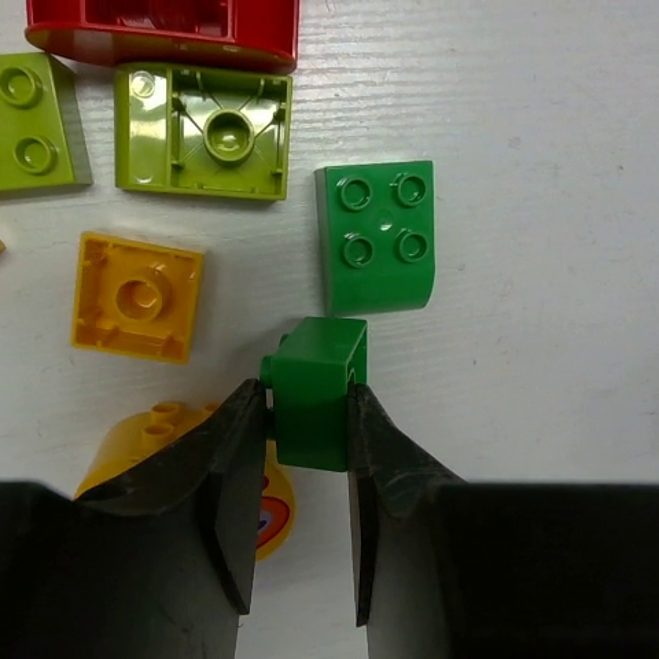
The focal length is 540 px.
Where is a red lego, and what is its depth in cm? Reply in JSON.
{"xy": [250, 35], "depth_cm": 12.3}
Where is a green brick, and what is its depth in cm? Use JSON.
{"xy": [3, 120], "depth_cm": 13.2}
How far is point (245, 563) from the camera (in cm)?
10.6
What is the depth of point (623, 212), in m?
0.188
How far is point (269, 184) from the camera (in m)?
0.153
